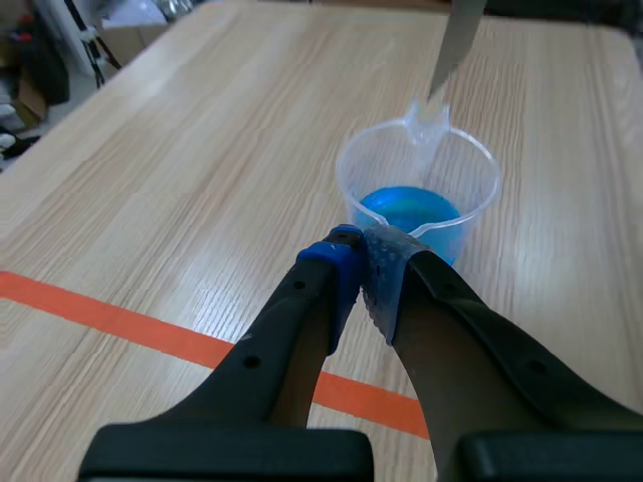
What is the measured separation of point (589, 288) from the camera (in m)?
0.279

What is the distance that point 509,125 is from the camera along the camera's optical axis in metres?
0.406

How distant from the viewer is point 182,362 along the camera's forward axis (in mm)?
258

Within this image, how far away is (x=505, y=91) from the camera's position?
0.446 meters

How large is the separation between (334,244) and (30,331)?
0.277 metres

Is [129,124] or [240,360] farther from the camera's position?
[129,124]

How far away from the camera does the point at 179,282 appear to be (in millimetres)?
298

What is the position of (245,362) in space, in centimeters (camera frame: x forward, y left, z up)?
(6.7, 1.3, -1.9)

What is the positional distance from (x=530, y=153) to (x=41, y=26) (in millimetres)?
2283

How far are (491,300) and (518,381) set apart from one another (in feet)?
0.768

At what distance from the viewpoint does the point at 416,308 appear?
93 mm

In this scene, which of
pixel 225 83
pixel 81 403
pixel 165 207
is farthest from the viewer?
pixel 225 83

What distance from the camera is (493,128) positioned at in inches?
15.90

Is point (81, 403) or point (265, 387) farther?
point (81, 403)

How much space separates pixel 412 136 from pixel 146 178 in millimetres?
255

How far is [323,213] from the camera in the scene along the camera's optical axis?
1.107ft

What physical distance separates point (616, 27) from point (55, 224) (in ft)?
2.380

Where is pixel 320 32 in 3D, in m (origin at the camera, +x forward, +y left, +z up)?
(0.567, 0.006, 0.312)

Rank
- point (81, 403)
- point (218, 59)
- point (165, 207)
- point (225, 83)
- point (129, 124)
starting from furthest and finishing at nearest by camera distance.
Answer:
point (218, 59), point (225, 83), point (129, 124), point (165, 207), point (81, 403)

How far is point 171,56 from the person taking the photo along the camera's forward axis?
540 millimetres

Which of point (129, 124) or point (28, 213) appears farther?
point (129, 124)

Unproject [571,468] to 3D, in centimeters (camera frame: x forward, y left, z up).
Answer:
(4.2, -2.6, -2.4)

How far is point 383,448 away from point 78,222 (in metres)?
0.308
